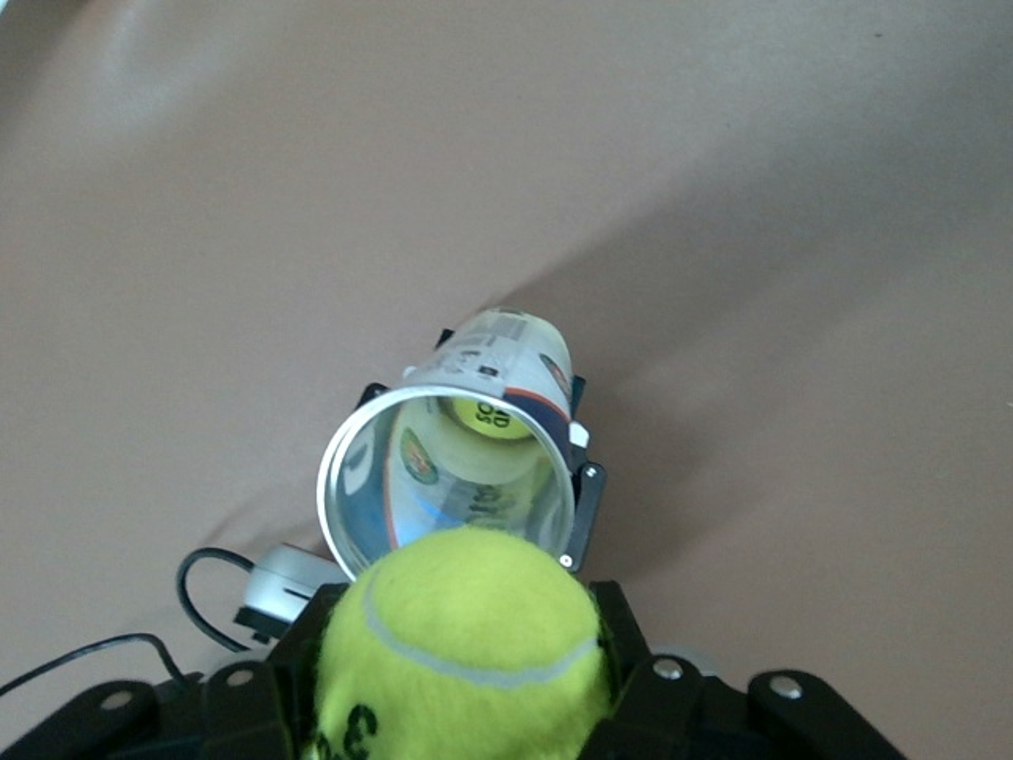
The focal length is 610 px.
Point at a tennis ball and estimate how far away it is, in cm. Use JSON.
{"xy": [462, 653], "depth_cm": 11.2}
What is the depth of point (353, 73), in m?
0.358
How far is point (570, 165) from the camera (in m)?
0.350
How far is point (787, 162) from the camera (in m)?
0.329
